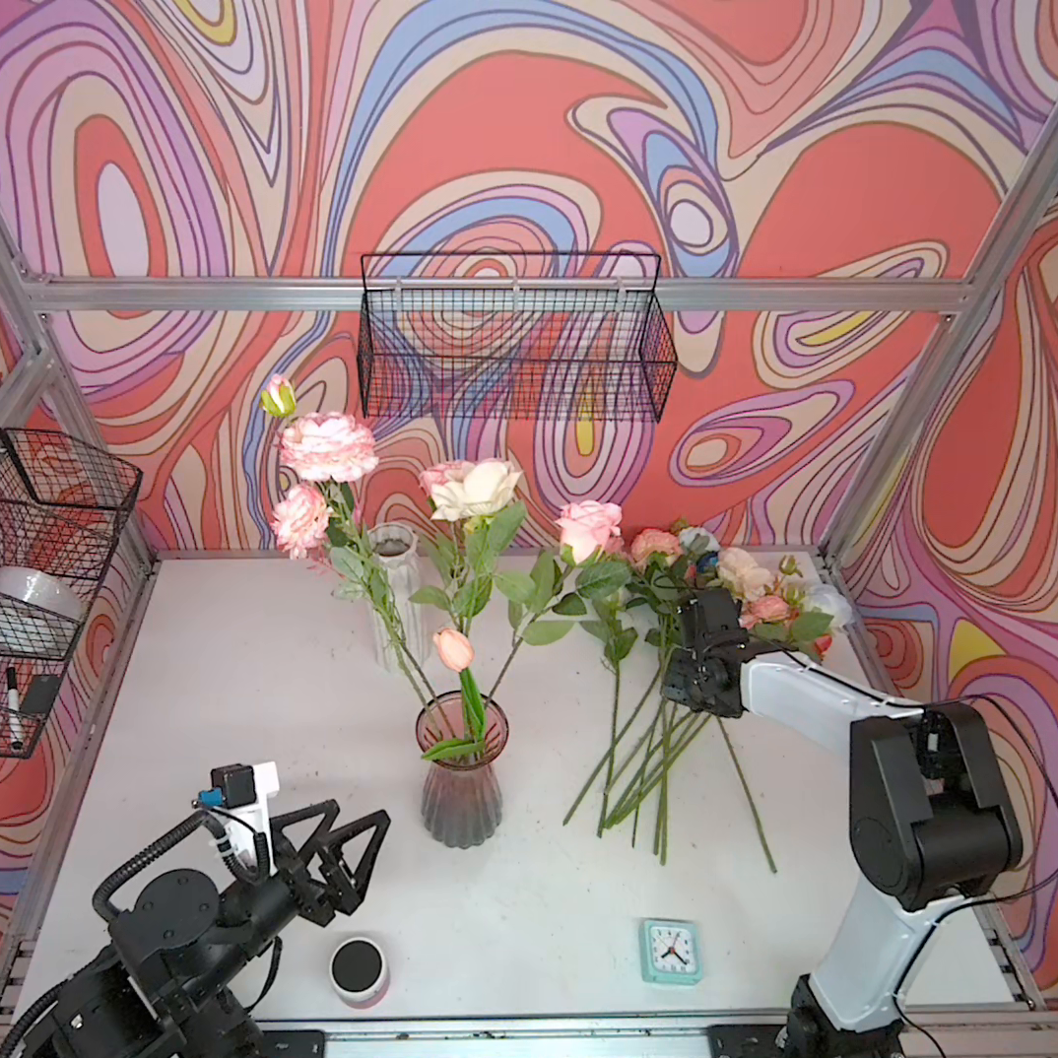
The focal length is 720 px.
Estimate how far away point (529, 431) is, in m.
1.115
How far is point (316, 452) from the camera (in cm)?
57.9
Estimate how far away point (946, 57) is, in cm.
76.9
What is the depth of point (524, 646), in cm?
74.5
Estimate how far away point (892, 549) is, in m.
1.133
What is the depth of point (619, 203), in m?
0.880
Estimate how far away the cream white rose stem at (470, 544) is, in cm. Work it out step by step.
Endpoints: (465, 627), (475, 460)
Physical size ≈ 17.4 cm
Apparent size = √((475 - 465)² + (627 - 460)²) = 167 px
Distance = focal length · physical size / apparent size = 720 · 17.4 / 167 = 75.0 cm
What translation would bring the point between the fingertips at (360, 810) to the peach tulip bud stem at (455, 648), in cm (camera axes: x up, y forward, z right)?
14.9, 5.0, 8.9
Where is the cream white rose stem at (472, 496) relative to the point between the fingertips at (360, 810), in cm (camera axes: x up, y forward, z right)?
29.5, 1.4, 10.5
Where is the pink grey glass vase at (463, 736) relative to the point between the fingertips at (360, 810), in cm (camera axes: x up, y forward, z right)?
4.9, 12.7, 9.8
